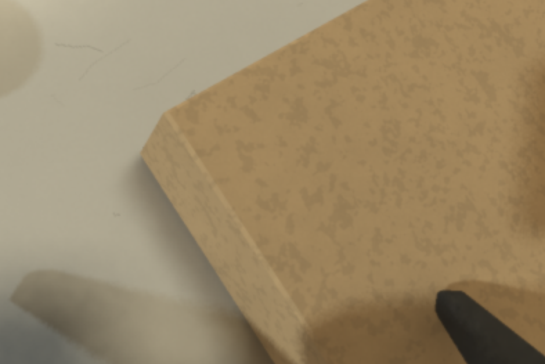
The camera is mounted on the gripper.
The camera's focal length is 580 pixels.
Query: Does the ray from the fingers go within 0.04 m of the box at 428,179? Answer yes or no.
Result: no
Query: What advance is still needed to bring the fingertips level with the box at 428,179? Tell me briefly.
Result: The axial distance from the jaws to the box at 428,179 is 1.8 cm.
